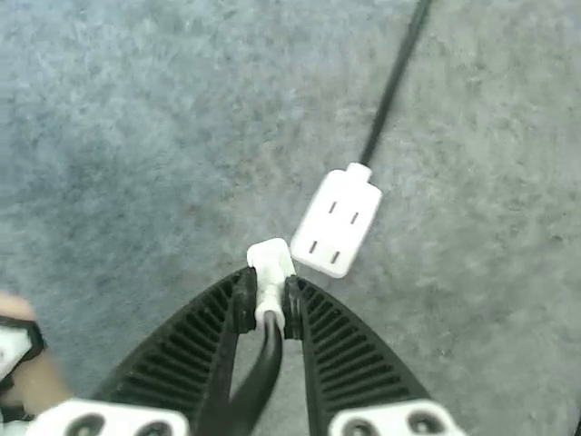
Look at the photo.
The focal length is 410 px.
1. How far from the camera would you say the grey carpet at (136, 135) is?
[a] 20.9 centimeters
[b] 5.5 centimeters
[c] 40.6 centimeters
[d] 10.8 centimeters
a
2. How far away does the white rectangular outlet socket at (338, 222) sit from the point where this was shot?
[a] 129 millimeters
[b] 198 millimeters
b
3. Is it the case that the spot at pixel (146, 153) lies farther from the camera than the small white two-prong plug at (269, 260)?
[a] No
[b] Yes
b
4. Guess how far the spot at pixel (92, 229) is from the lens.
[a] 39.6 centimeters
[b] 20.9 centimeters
b
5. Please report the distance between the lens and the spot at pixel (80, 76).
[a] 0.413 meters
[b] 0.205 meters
b
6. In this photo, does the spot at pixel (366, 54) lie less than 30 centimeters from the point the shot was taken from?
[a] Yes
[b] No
a
